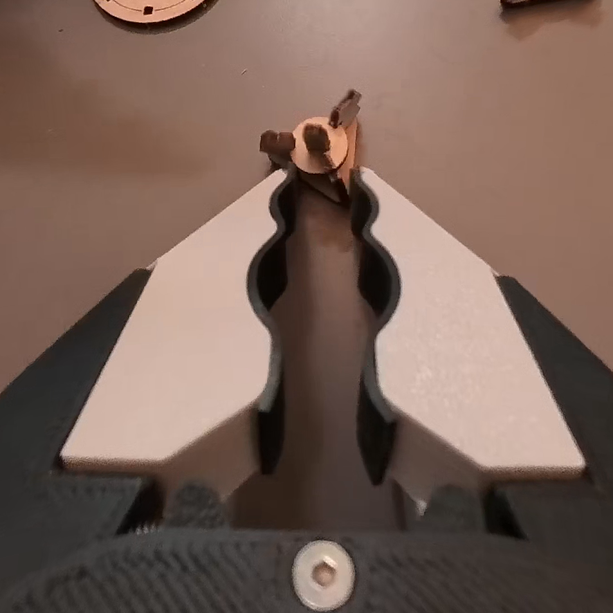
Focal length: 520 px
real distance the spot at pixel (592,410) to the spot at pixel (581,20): 139 millimeters
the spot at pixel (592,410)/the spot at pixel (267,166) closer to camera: the spot at pixel (592,410)
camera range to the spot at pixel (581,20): 149 millimeters
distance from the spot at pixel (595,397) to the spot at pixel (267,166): 114 millimeters
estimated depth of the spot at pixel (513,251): 145 millimeters
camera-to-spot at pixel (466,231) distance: 147 millimeters
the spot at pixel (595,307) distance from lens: 140 millimeters
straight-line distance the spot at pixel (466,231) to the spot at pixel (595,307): 40 millimeters
